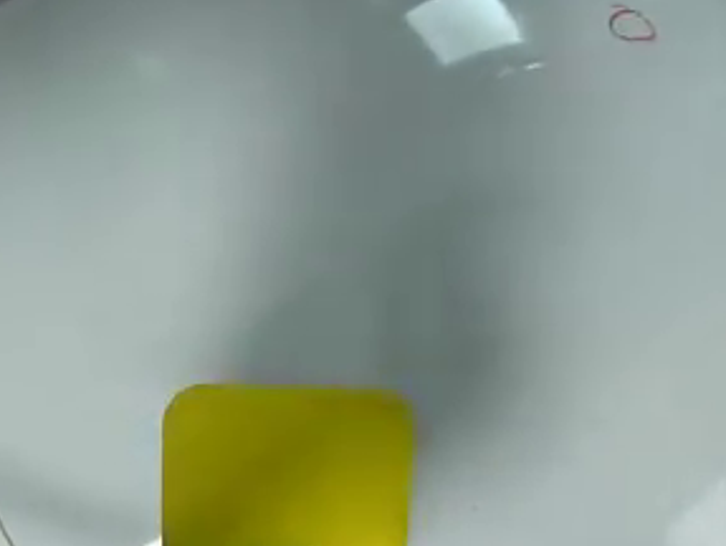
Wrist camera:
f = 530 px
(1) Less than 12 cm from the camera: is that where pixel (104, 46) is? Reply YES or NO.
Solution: NO
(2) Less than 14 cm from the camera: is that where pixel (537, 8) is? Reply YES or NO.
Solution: NO
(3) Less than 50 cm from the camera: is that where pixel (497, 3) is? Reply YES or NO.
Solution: YES
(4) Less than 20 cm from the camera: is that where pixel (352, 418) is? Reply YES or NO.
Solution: YES
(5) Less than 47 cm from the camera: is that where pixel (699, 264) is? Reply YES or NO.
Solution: YES
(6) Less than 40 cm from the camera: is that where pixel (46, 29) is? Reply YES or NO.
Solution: YES
